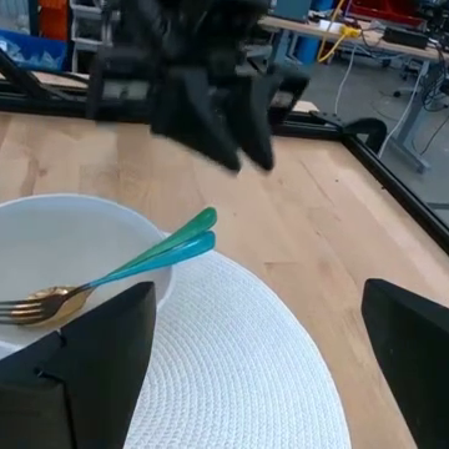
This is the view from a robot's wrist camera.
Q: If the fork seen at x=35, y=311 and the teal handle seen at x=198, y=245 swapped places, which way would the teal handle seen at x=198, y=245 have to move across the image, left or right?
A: Left
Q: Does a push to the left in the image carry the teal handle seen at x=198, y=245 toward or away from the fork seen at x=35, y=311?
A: Toward
